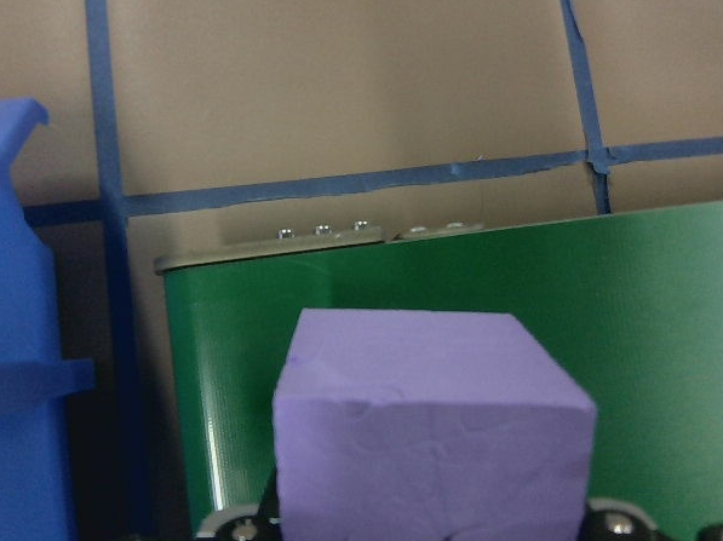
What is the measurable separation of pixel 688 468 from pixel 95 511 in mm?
241

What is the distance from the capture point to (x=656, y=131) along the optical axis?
300 mm

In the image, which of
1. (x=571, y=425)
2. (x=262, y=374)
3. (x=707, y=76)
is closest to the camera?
(x=571, y=425)

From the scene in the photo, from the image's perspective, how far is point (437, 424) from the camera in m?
0.095

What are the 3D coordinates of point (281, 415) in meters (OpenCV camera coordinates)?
(-0.014, 0.025, 0.097)

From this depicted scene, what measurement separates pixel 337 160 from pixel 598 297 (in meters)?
0.138

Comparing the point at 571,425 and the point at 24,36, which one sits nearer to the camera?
the point at 571,425

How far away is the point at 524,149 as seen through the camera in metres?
0.290

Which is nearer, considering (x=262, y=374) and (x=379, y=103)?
(x=262, y=374)

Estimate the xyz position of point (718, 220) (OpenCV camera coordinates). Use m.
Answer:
(0.141, -0.020, 0.218)

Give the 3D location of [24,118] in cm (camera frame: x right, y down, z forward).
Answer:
(-12.3, -5.6, 20.6)

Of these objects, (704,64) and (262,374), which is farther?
(704,64)

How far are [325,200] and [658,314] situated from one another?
0.504ft

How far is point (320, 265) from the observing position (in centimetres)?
19.8

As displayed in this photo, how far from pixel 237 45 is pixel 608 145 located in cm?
19.9

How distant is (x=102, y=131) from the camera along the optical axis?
26.6 cm

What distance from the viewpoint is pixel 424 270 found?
7.96 inches

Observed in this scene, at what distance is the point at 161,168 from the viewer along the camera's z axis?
10.51 inches

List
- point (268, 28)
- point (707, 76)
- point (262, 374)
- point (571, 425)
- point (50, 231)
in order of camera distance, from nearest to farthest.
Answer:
point (571, 425), point (262, 374), point (50, 231), point (268, 28), point (707, 76)

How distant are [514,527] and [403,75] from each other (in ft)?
0.775

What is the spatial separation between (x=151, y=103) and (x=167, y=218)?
57mm

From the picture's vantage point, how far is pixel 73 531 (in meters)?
0.232

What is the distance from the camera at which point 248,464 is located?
0.188 m
